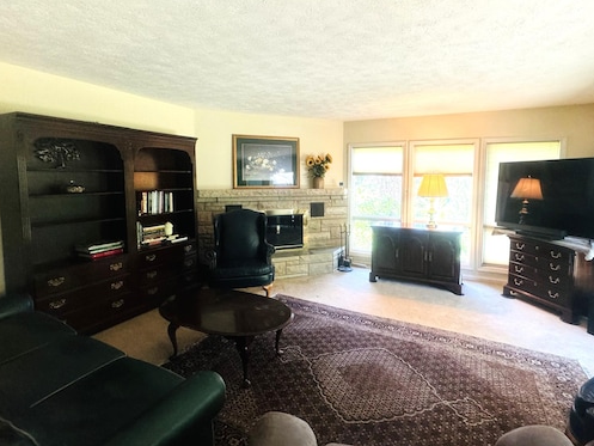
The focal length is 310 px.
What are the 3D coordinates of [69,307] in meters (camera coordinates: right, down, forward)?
(-1.97, 0.72, 3.02)

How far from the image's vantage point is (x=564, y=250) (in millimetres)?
3027

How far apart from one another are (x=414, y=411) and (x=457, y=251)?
7.92 feet

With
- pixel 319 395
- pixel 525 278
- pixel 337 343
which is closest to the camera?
pixel 319 395

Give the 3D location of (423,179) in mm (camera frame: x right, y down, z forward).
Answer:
(1748, -601, 4089)

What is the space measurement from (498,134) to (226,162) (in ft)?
12.6

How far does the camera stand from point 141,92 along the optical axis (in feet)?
11.5

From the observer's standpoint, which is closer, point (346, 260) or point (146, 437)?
point (146, 437)

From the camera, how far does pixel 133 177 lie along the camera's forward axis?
3.43 metres

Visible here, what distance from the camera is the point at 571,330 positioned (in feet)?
9.38

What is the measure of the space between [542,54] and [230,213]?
11.7 feet

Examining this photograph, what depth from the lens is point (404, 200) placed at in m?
4.72

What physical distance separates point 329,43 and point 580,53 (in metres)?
1.84

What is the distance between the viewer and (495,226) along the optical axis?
407 cm

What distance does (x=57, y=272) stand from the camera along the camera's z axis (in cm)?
293

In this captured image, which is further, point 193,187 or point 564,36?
point 193,187

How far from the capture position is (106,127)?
3138mm

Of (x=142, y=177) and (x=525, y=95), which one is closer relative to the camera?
(x=525, y=95)

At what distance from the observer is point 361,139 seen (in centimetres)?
491

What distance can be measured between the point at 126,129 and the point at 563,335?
4691 millimetres

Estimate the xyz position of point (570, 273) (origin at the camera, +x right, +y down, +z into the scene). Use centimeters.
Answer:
(280, 50, 299)

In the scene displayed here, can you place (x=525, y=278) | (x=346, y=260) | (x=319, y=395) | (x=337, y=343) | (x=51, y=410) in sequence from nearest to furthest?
(x=51, y=410), (x=319, y=395), (x=337, y=343), (x=525, y=278), (x=346, y=260)

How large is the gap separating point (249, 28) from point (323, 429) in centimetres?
245
